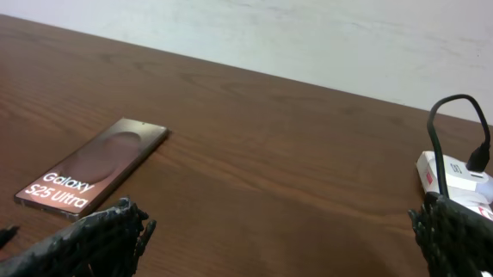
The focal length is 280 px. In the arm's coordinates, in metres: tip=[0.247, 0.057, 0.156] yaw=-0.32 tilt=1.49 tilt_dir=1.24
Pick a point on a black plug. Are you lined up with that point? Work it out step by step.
Black plug: pixel (478, 160)
Where the gripper would land if lowered vertically: below the picture
Error right in the picture ≈ 0.240 m
Error up in the picture ≈ 0.184 m
Picture right, in the arm's axes = (cos(yaw), sin(yaw)) = (cos(-0.32), sin(-0.32)) = (0.949, -0.315)
Picture up, in the arm's axes = (-sin(yaw), cos(yaw)) = (0.315, 0.949)
Move = error right × picture right + error up × picture up = 0.240 × (0.949, -0.315) + 0.184 × (0.315, 0.949) = (0.286, 0.099) m
New position = tip + move = (0.247, 0.057) + (0.286, 0.099) = (0.533, 0.156) m
Distance to move = √(0.286² + 0.099²) = 0.303 m
Lined up (within 0.02 m)? 0.303 ≥ 0.02, so no
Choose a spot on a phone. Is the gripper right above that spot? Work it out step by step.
Phone: pixel (75, 185)
Where the gripper would land if lowered vertically: below the picture
Error right in the picture ≈ -0.189 m
Error up in the picture ≈ 0.146 m
Picture right, in the arm's axes = (cos(yaw), sin(yaw)) = (cos(-0.32), sin(-0.32)) = (0.949, -0.315)
Picture up, in the arm's axes = (-sin(yaw), cos(yaw)) = (0.315, 0.949)
Move = error right × picture right + error up × picture up = -0.189 × (0.949, -0.315) + 0.146 × (0.315, 0.949) = (-0.133, 0.198) m
New position = tip + move = (0.247, 0.057) + (-0.133, 0.198) = (0.114, 0.255) m
Distance to move = √((-0.133)² + 0.198²) = 0.239 m
Lined up (within 0.02 m)? 0.239 ≥ 0.02, so no
